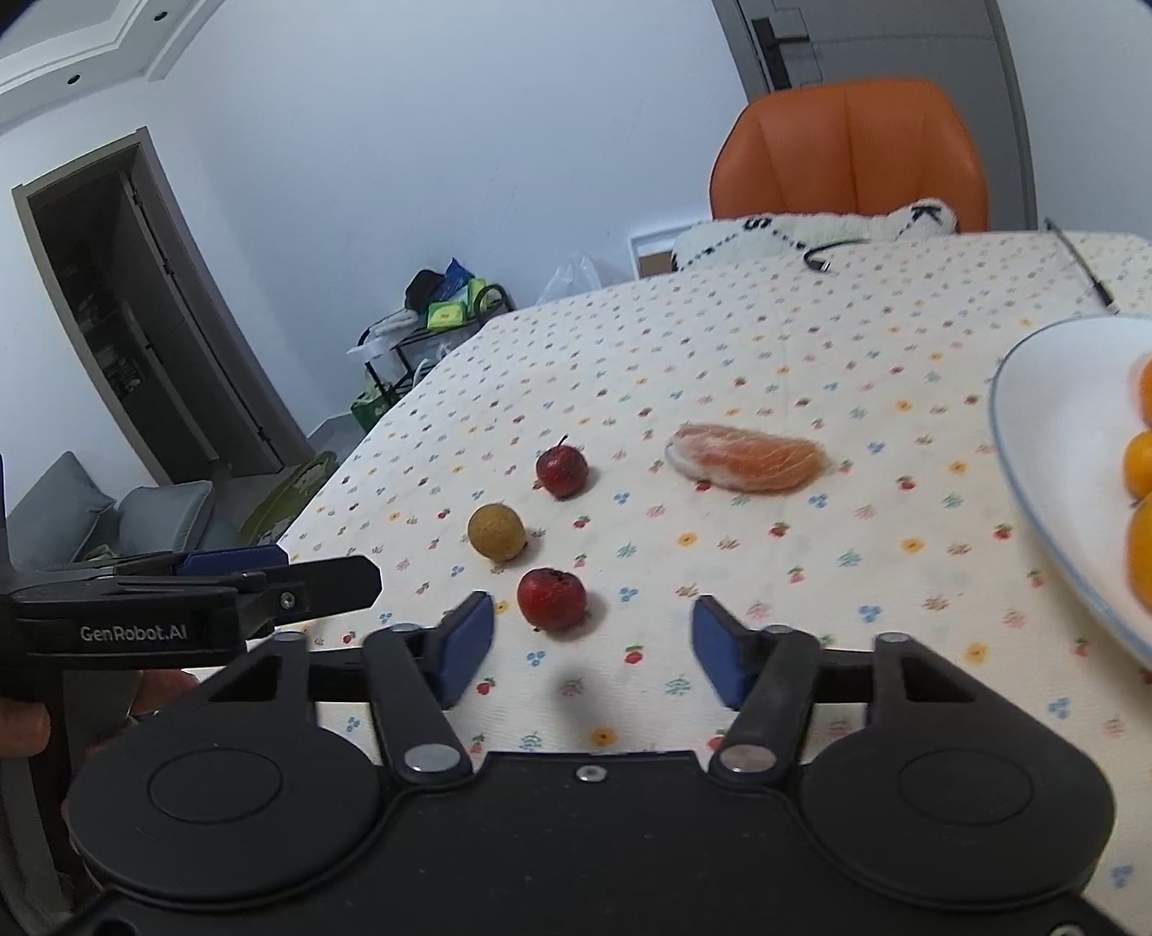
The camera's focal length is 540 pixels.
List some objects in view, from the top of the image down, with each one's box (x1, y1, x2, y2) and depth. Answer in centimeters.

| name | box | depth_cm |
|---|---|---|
| orange leather chair | [710, 80, 989, 233] | 64.3 |
| gray door | [126, 138, 315, 464] | 200.7 |
| gray door | [108, 172, 284, 475] | 249.7 |
| clear plastic bag | [537, 253, 629, 305] | 153.8 |
| peeled citrus segment | [665, 423, 827, 492] | 21.0 |

